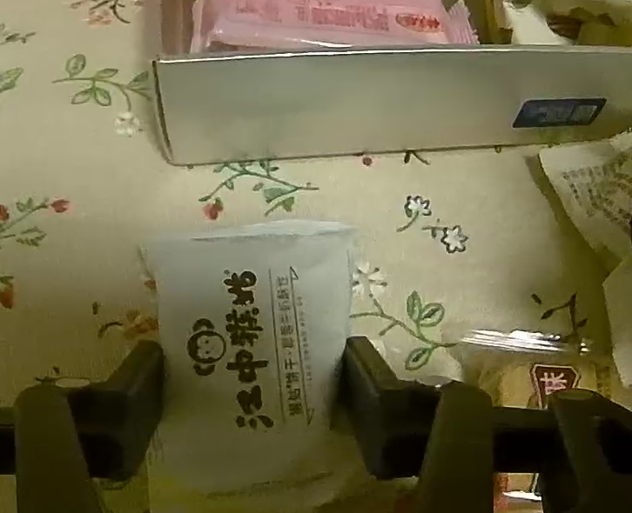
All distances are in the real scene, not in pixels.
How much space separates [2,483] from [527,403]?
5.44 inches

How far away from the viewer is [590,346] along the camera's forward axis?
0.179 metres

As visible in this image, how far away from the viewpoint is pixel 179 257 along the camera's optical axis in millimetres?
146

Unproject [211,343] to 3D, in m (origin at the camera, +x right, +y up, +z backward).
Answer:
(-0.023, -0.019, -0.142)

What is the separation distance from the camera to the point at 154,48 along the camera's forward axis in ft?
0.525

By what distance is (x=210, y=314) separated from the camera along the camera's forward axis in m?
0.143

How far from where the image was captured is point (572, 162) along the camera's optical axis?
0.658 ft

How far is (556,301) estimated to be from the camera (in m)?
0.186

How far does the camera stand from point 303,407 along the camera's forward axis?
0.464 ft

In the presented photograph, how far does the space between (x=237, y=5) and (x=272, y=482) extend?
13.7 cm

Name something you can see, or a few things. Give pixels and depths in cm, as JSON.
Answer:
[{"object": "pink-lined box", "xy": [482, 111], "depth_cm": 19.2}]

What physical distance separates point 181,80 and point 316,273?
0.063m

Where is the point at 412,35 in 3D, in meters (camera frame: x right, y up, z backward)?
(0.031, 0.068, -0.191)

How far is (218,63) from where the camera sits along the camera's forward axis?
0.160m

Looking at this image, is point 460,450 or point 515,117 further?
point 515,117

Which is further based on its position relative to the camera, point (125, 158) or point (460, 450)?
point (125, 158)

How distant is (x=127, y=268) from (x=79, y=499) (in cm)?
11.4

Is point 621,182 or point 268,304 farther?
point 621,182
